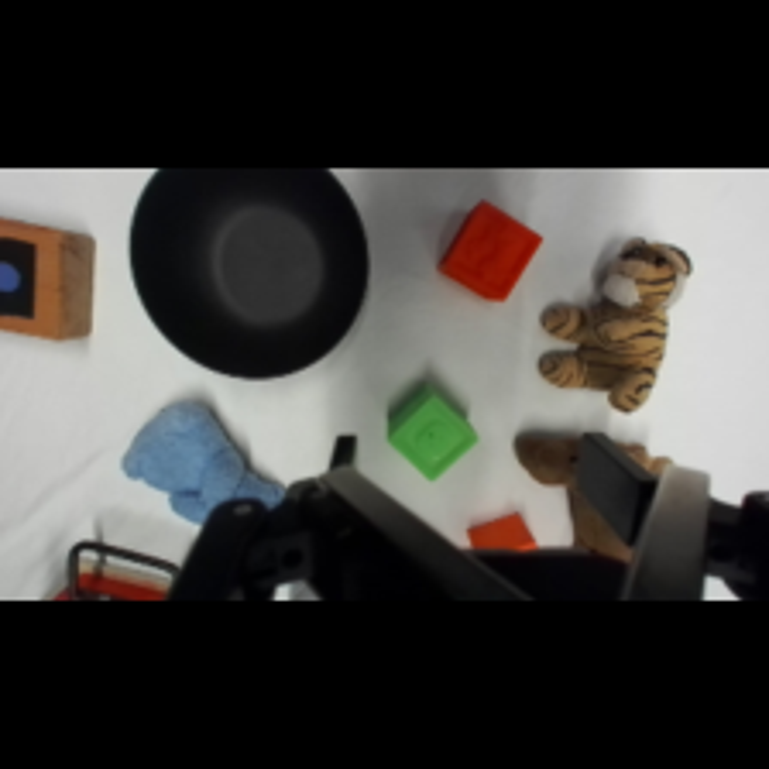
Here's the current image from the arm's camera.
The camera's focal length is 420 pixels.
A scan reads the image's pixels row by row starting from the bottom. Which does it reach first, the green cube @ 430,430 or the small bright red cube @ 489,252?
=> The green cube.
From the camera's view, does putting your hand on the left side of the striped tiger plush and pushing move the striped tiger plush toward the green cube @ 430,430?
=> No.
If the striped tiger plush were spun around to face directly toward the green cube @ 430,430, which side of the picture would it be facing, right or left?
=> Left.
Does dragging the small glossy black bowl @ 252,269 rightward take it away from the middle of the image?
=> No.
